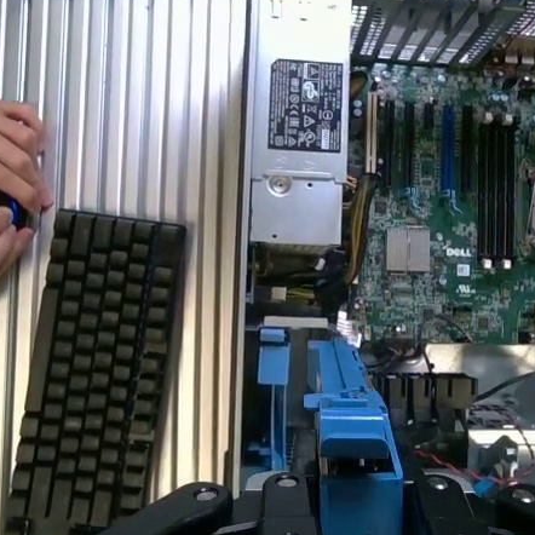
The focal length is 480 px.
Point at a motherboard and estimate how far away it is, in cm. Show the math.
Position in the image: (500, 236)
Endpoints: (489, 342), (495, 71)
Apparent span = √((495 - 489)² + (342 - 71)²) = 271 px
Actual span ≈ 28.2 cm
Distance from the camera = focal length × actual span / apparent span = 480 × 28.2 / 271 = 49.9 cm
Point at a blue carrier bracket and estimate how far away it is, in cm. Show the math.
Position in the image: (360, 484)
Endpoints: (319, 448), (392, 438)
Apparent span = √((392 - 319)² + (448 - 438)²) = 74 px
Actual span ≈ 1.7 cm
Distance from the camera = focal length × actual span / apparent span = 480 × 1.7 / 74 = 11.0 cm
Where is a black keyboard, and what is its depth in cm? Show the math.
Position in the image: (80, 476)
Endpoints: (30, 375), (160, 396)
Apparent span = √((160 - 30)² + (396 - 375)²) = 132 px
Actual span ≈ 12.1 cm
Distance from the camera = focal length × actual span / apparent span = 480 × 12.1 / 132 = 44.0 cm
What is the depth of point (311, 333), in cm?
34.3
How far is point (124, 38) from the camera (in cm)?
49.1
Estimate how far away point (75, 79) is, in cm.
48.6
